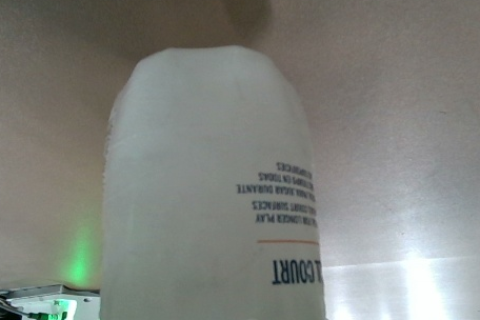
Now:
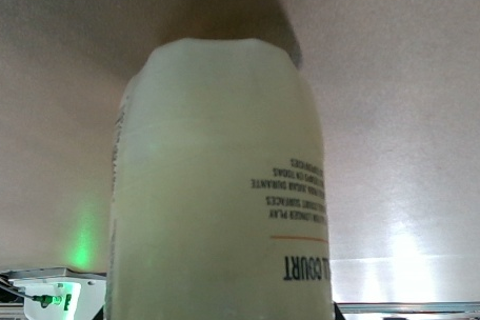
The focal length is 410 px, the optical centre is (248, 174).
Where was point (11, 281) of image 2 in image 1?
[9, 301]
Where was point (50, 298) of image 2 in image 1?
[46, 316]
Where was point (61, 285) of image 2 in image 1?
[57, 303]
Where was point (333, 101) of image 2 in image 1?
hidden
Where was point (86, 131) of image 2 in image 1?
[53, 114]
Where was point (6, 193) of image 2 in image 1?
out of view
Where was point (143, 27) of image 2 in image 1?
out of view
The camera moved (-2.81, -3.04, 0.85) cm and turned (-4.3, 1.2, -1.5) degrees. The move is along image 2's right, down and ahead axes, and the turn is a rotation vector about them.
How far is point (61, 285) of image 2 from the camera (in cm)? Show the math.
Match in image 1: (57, 303)
Lens distortion: small
Corrected for the turn = (57, 303) rotated by (4.3, -1.2, 1.5) degrees = (48, 266)
Shift in y = 266 - 285 = -19 px
Pixels from centre = 266 - 174 = 92 px
Depth = (focal length * move down - pixels from centre * move ahead) / shift = (410 * (-3.04) - 92 * 0.85) / (-19) = (-1246.4 - 78.2) / (-19) = -1324.6 / (-19) = 69.7 cm
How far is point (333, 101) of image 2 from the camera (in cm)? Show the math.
Match in image 1: hidden, so can't triangulate
Depth ~ 18.3 cm
